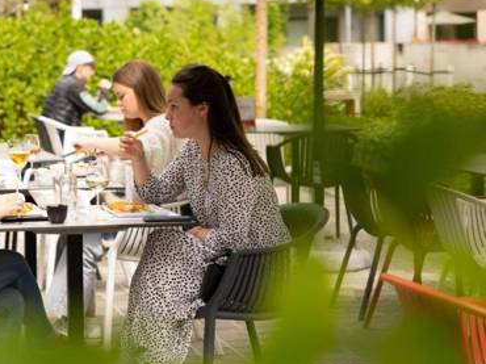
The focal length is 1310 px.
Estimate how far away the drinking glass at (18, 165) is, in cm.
666.4
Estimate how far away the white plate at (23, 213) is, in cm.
490.6
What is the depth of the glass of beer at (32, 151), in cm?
673.8
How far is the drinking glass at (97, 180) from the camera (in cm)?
548.4
